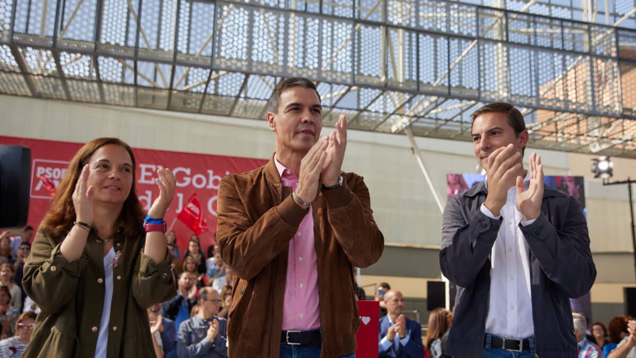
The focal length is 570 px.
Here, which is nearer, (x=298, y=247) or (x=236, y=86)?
(x=298, y=247)

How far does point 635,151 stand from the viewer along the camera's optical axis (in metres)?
11.7

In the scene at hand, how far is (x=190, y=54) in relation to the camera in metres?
8.16

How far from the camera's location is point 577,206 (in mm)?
2582

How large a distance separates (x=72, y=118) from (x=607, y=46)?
10.4m

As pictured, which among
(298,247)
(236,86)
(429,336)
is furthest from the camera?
(236,86)

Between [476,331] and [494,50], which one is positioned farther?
[494,50]

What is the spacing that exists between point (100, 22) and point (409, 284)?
9.88 meters

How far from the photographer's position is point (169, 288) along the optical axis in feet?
8.39

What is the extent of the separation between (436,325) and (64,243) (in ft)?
19.0

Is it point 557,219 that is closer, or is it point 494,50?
point 557,219

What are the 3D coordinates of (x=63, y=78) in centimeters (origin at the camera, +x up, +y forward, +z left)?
(152, 861, 384)

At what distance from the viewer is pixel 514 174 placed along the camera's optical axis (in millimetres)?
2295

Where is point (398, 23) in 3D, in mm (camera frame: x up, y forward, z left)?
(2563, 9406, -1325)

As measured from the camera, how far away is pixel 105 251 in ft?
8.47

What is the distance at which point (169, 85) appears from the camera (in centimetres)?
889

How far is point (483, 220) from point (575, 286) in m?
0.47

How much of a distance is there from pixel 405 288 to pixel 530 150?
4732mm

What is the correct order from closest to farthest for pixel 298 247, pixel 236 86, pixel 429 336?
pixel 298 247 → pixel 429 336 → pixel 236 86

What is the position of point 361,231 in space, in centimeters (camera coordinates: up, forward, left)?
(-20, 215, -16)

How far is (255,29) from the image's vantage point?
841 centimetres

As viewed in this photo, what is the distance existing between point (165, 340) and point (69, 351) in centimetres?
423

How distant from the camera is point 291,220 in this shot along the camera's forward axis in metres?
2.06
